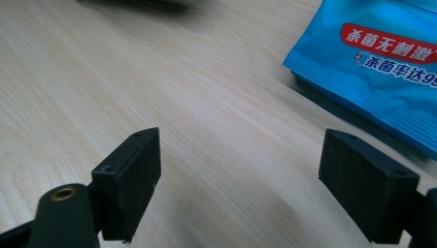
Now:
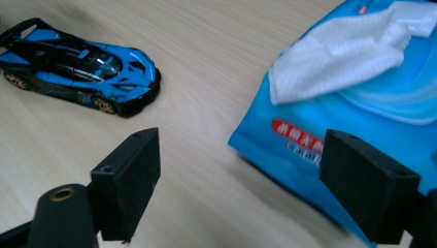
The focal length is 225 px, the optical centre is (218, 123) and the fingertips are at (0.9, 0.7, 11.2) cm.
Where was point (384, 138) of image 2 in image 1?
out of view
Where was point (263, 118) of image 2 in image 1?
[330, 26]
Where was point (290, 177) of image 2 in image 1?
[357, 95]
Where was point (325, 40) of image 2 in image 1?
out of view
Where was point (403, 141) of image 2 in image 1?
out of view
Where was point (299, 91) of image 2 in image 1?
out of view
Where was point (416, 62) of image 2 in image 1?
out of view
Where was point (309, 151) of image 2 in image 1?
[386, 59]
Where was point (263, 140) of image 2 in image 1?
[326, 54]
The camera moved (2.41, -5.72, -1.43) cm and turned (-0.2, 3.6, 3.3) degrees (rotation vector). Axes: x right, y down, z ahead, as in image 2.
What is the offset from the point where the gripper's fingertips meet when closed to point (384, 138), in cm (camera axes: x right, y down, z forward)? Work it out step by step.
In image 1: out of view, so can't triangulate
Depth ≈ 12.6 cm
Right of the camera ≈ 9.5 cm
Down from the camera ≈ 0.9 cm
Offset = (right, down, depth) - fingertips = (9.5, 0.9, 12.6) - (0.9, 0.7, 11.2) = (8.6, 0.2, 1.4) cm
Between the fingers? no
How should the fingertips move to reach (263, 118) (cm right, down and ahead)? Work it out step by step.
In image 1: (330, 26)
Lens distortion: small
Without the rotation = (330, 26) rotated by (0.2, -3.6, -3.3) degrees = (307, 22)
Disparity in y = 22 - 118 = -96 px
Pixels from centre = 22 - 123 = -101 px
Depth = (focal length × move down - pixels from centre × move ahead) / disparity = (225 × (-5.72) - (-101) × (-1.43)) / (-96) = (-1287 - 144.43) / (-96) = -1431.43 / (-96) = 14.9 cm
Right of the camera = (x - centre x) × depth / focal length = (263 - 218) × 14.9 / 225 = 3.0 cm
Down from the camera = (y - centre y) × depth / focal length = (118 - 123) × 14.9 / 225 = -0.3 cm
Offset = (right, down, depth) - fingertips = (3.0, -0.3, 14.9) - (0.9, 0.7, 11.2) = (2.1, -1.0, 3.7) cm
Between the fingers? no
